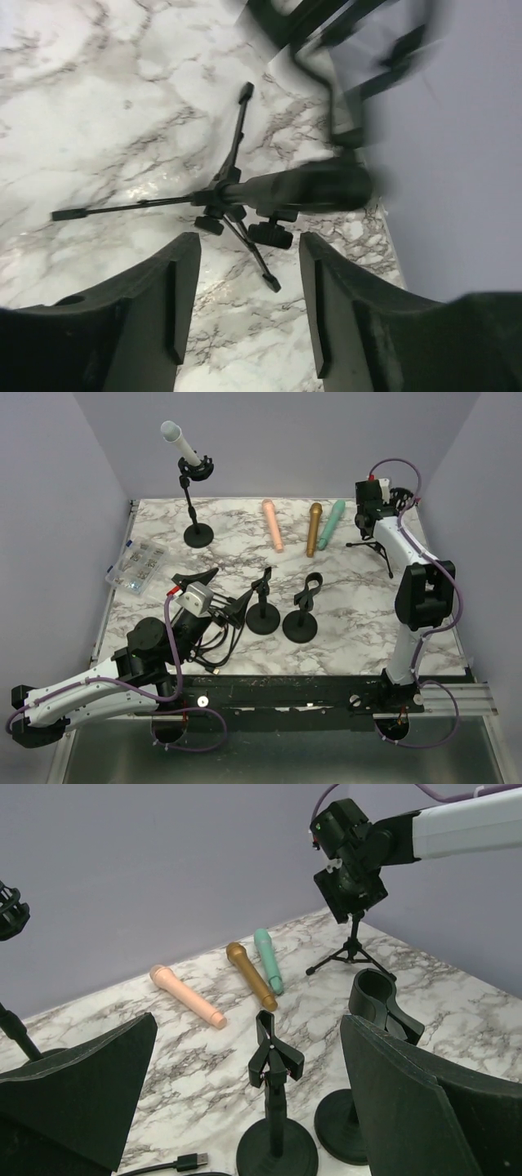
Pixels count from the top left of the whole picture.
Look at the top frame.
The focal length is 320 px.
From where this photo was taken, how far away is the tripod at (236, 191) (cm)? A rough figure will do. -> approximately 21 centimeters
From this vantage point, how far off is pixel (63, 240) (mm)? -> approximately 241 millimeters
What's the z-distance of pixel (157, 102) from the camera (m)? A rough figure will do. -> approximately 0.27 meters
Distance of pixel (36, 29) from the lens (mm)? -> approximately 236 millimeters
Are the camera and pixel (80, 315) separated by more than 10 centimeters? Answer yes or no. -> no
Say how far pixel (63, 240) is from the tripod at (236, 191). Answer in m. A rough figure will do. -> approximately 0.14 meters
